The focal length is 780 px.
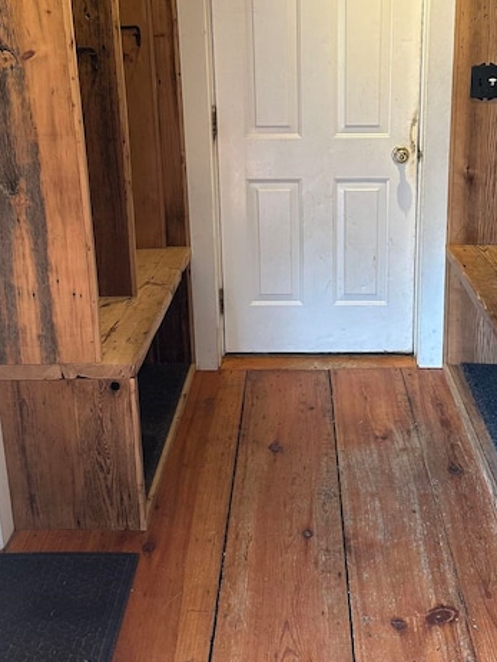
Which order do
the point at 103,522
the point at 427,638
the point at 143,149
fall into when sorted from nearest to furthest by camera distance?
the point at 427,638
the point at 103,522
the point at 143,149

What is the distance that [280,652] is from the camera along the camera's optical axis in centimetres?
202

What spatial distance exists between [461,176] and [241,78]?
0.97 m

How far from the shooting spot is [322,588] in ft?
7.25

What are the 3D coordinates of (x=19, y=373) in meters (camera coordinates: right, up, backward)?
(-0.64, -0.11, -2.32)

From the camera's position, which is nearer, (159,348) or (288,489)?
(288,489)

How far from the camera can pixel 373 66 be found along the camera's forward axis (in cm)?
298

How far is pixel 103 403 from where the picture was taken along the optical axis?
2.34 m

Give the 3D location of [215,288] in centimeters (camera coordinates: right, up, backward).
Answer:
(-13, 18, -333)

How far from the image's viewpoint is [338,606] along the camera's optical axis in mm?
2144

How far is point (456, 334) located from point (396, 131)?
890 mm

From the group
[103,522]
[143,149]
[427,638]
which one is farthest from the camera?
[143,149]

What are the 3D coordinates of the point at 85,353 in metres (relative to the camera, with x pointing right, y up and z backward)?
(-0.45, -0.05, -2.28)

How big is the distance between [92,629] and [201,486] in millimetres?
641

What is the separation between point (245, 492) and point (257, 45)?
167 centimetres

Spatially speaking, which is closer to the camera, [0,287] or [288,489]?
[0,287]

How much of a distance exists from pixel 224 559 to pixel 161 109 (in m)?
1.67

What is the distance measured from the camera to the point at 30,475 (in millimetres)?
2441

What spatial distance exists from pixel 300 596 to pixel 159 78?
192 cm

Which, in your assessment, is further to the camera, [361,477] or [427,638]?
[361,477]

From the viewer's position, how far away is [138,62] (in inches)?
117

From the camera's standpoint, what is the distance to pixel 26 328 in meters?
2.27

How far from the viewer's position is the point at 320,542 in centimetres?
238
